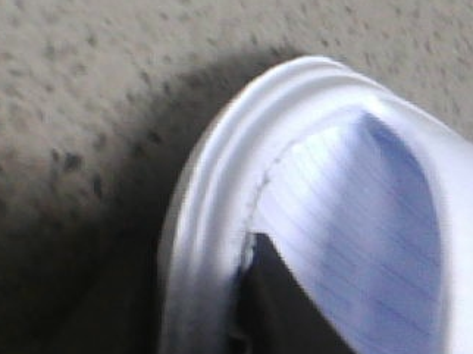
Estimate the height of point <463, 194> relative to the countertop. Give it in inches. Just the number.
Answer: 1.5
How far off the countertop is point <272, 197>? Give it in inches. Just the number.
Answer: 0.8
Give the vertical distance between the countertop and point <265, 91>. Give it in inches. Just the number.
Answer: 1.0
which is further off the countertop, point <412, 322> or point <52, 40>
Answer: point <412, 322>
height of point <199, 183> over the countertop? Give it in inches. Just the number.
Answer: 1.1
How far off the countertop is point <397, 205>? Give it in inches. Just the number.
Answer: 1.1
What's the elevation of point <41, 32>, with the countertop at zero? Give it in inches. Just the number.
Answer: 0.0
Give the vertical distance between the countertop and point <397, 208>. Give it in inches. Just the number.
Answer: 1.1
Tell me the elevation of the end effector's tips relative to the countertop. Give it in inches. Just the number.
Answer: 0.7
